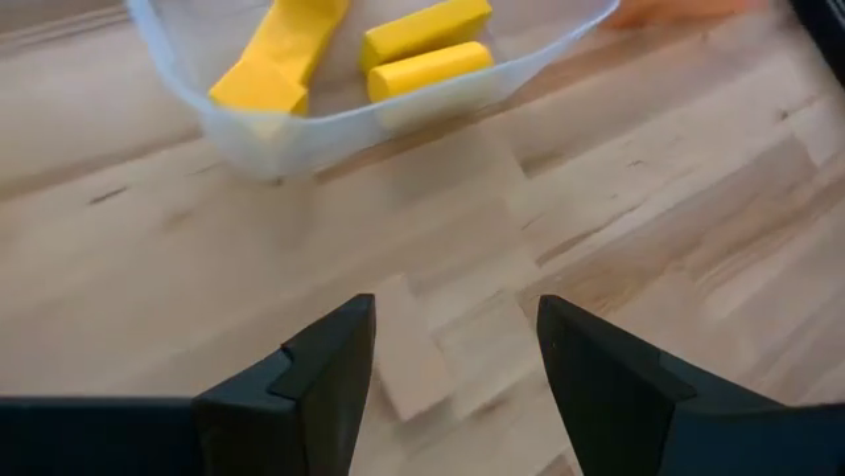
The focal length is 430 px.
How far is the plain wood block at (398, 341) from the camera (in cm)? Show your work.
True size ≈ 6.3 cm
Opposite edges: (373, 290), (431, 406)
Apparent size = √((431 - 373)² + (406 - 290)²) = 130 px
Depth = focal length × true size / apparent size = 430 × 6.3 / 130 = 20.8 cm
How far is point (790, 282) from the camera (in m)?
0.30
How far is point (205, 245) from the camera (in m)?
0.19
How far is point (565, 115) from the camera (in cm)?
27.2
